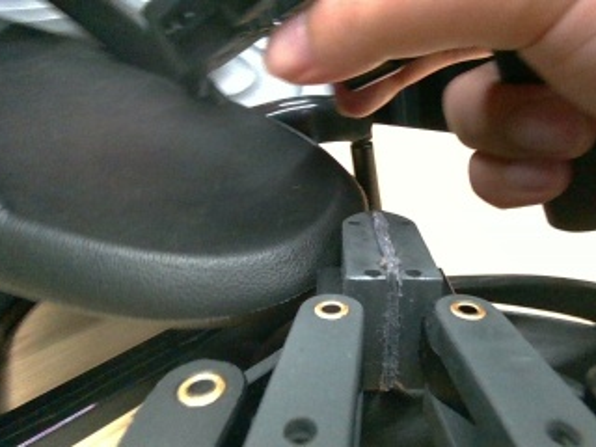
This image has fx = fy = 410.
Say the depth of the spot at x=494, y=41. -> 60 mm
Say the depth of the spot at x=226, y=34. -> 99 mm
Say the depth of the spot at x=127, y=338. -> 253 mm
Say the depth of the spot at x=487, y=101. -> 78 mm
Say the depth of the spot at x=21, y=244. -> 100 mm
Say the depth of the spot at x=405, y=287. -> 92 mm
